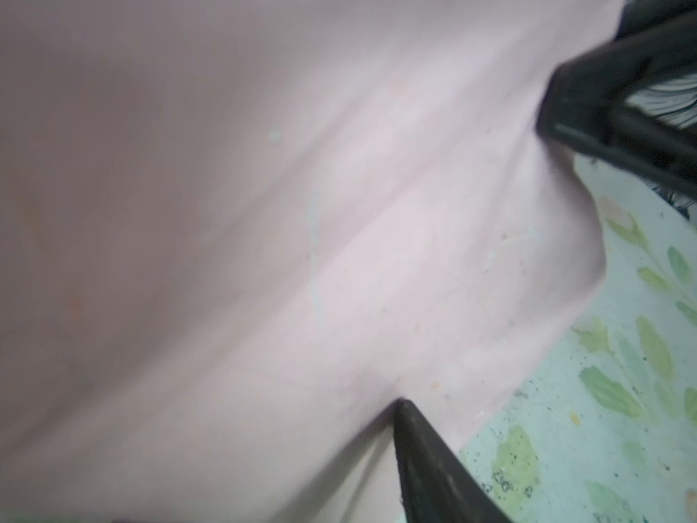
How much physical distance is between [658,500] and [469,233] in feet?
0.890

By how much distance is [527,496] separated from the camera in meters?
0.191

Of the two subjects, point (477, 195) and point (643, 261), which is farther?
point (643, 261)

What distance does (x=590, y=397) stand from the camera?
24.4 centimetres

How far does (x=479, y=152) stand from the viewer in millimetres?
68

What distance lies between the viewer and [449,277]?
0.083 metres

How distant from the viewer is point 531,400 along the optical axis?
0.731 feet

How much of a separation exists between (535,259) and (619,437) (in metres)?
0.223

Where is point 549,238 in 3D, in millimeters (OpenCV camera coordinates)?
(60, -7, 97)

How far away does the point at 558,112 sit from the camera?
6.9 cm

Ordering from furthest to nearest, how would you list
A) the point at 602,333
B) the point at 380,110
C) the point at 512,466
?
the point at 602,333 > the point at 512,466 > the point at 380,110

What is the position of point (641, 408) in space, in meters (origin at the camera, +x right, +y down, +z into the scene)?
(0.219, 0.103, 0.257)

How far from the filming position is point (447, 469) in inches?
2.71

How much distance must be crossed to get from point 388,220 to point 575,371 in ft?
0.855

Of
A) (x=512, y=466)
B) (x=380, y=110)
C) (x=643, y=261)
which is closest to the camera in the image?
(x=380, y=110)

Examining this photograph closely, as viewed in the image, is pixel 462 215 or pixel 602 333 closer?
pixel 462 215

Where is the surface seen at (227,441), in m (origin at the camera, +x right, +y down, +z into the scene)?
(-0.030, 0.040, 0.069)

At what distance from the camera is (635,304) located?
0.316m

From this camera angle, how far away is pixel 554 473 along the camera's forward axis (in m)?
0.205

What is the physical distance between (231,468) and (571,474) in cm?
23.0

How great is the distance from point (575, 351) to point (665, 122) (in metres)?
0.234

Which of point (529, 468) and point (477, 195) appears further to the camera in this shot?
point (529, 468)

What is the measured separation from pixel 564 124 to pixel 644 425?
11.18 inches
